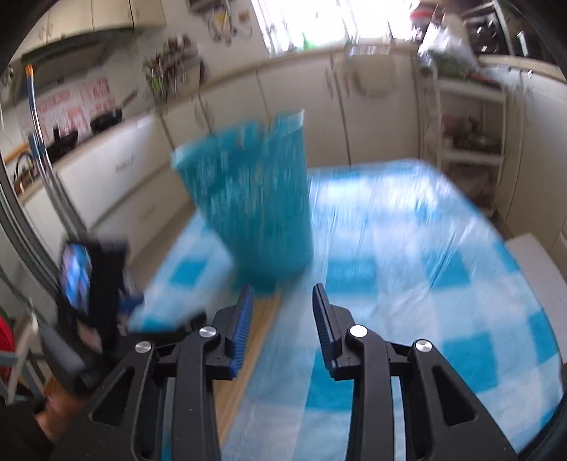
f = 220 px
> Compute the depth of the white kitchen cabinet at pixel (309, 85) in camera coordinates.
About 32.5 inches.
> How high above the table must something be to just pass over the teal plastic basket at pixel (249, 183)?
About 6.1 inches.
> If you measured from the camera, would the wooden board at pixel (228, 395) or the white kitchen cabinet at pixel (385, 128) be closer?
The wooden board.
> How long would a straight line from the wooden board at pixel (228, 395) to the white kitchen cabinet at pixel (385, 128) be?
About 42.9 inches.
